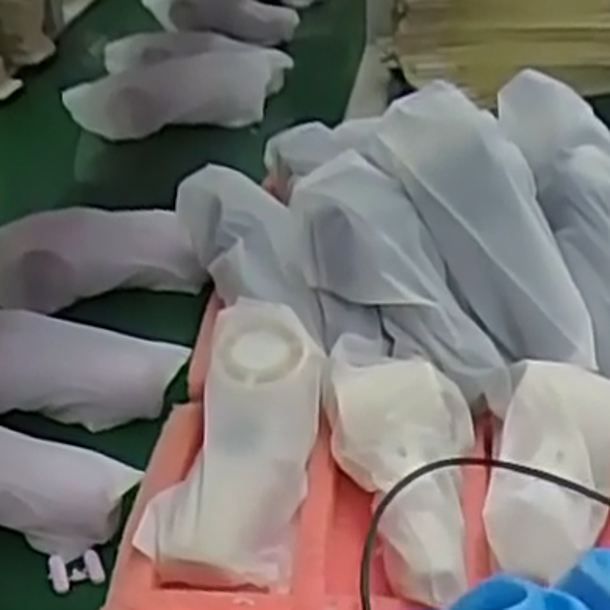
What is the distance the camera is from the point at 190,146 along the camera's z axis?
1.08m

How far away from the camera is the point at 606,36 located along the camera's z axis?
108.8 centimetres

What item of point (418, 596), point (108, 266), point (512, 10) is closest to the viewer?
point (418, 596)

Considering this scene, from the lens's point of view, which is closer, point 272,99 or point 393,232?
point 393,232

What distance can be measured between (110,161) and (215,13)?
32.0 centimetres

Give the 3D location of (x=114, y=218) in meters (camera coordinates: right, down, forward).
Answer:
(-0.134, -0.061, 0.767)

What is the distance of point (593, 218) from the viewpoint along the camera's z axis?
63.2 centimetres

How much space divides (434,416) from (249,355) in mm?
104

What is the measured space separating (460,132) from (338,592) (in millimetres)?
288

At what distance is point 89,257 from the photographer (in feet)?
2.51

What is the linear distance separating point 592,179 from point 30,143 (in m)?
0.69

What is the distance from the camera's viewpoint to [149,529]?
0.51 metres

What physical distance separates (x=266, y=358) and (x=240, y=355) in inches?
0.57

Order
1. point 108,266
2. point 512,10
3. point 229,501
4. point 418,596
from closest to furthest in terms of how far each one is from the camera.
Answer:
point 418,596 < point 229,501 < point 108,266 < point 512,10

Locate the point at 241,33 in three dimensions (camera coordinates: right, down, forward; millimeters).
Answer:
(-73, -314, 1274)

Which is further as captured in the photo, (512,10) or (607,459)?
(512,10)

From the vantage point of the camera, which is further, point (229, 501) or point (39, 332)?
point (39, 332)

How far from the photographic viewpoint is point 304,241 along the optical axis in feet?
2.11

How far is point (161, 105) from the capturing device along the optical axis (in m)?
1.05

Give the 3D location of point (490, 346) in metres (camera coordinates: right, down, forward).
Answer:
(0.102, 0.023, 0.579)

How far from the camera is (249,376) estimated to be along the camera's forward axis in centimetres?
56.1

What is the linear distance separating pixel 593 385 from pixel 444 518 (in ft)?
0.43

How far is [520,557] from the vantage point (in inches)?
18.49
